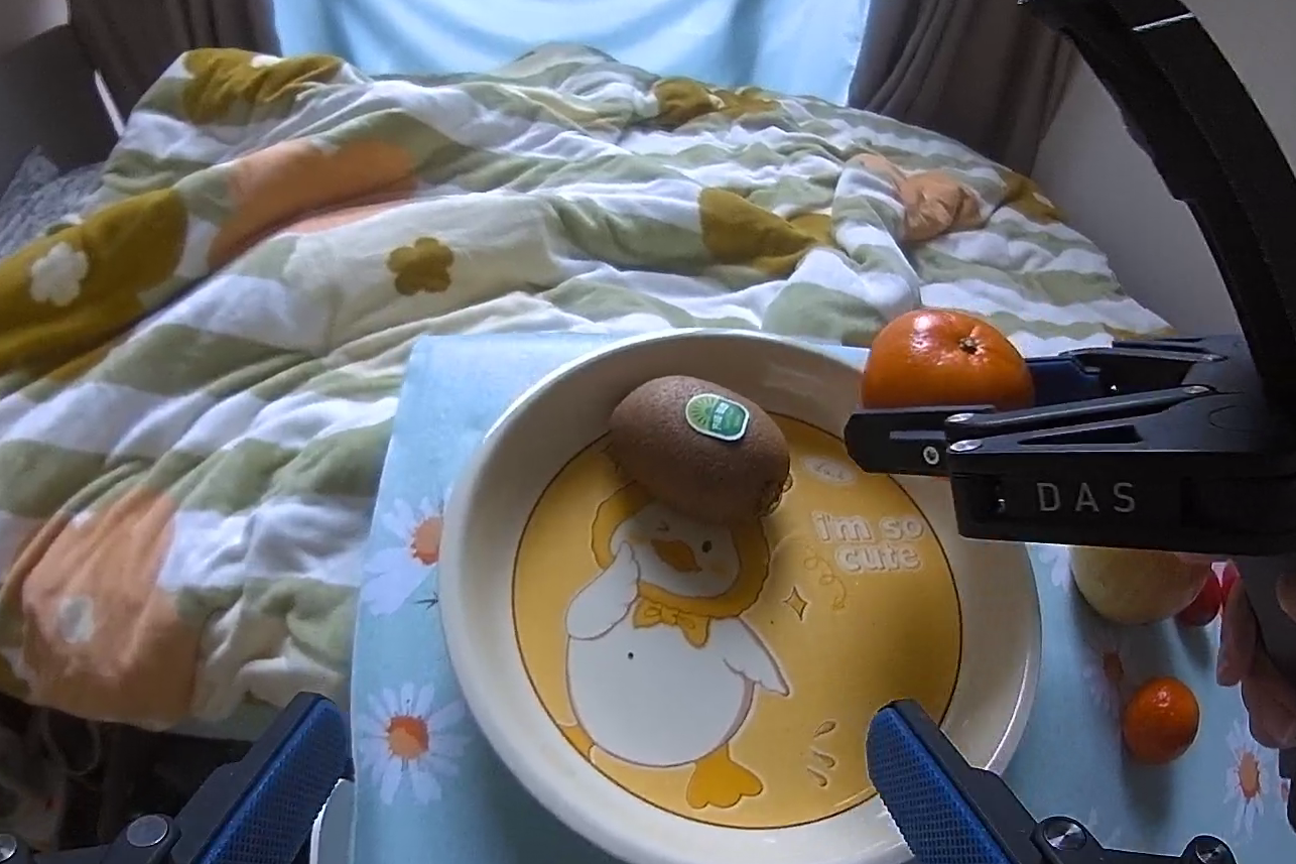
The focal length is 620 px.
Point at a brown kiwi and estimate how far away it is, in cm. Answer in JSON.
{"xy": [700, 461], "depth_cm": 19.7}
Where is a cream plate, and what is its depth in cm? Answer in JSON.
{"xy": [494, 511], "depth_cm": 19.9}
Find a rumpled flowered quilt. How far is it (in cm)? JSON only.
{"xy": [312, 289], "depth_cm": 52.7}
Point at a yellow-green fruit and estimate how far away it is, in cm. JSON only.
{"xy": [1134, 587], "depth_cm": 18.0}
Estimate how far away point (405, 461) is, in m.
0.24
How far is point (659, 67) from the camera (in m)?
1.12
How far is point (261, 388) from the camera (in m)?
0.51
